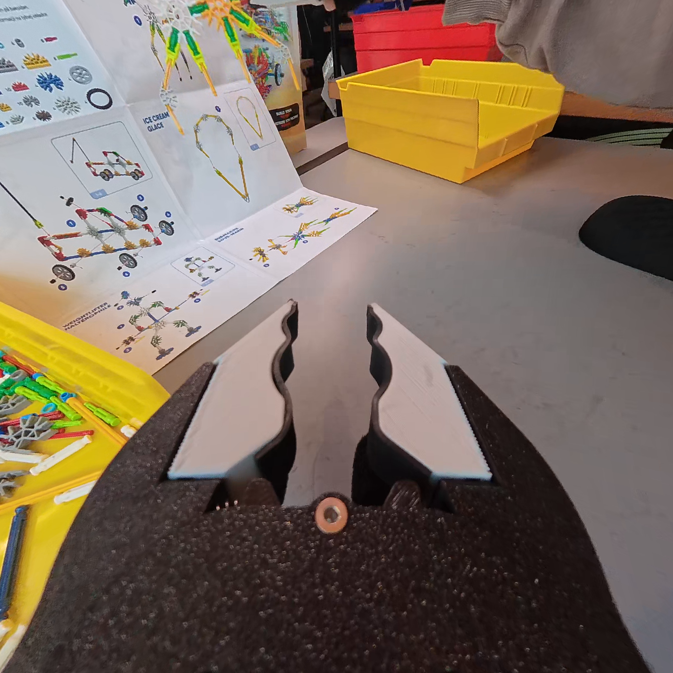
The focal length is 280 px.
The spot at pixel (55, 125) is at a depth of 0.25 meters.
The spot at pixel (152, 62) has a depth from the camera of 0.29 meters.
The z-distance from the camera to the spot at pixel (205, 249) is 0.36 meters.
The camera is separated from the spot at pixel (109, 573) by 0.05 meters.
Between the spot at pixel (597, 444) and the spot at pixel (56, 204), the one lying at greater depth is the spot at pixel (56, 204).
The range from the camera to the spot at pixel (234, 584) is 0.04 meters.
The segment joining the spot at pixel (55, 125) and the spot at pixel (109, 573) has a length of 0.37 meters.
